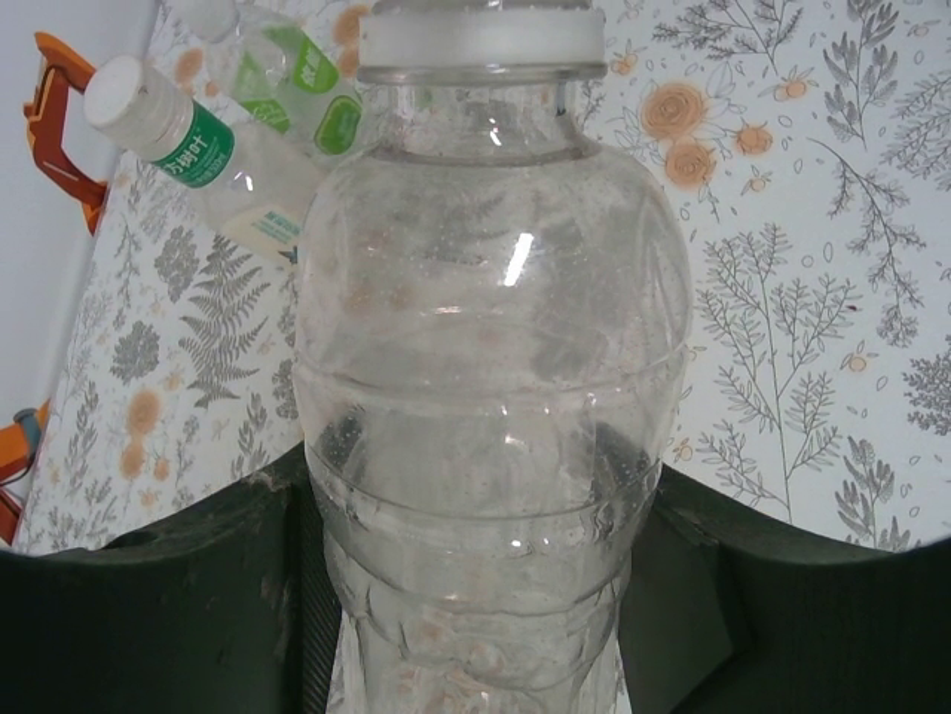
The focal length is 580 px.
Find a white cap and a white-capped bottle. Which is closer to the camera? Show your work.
White cap: pixel (134, 104), depth ≈ 26.4 cm
White-capped bottle: pixel (262, 60), depth ≈ 38.0 cm
Depths: 26.4 < 38.0
Closer to the camera: white cap
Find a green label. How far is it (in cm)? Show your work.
Position in the image: (202, 155)
Endpoints: (180, 180), (219, 119)
Apparent size = √((219 - 180)² + (180 - 119)²) = 72 px
True size ≈ 3.8 cm
Depth = focal length × true size / apparent size = 580 × 3.8 / 72 = 30.6 cm
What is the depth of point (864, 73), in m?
0.33
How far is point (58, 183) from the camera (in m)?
0.60
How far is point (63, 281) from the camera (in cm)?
60.6
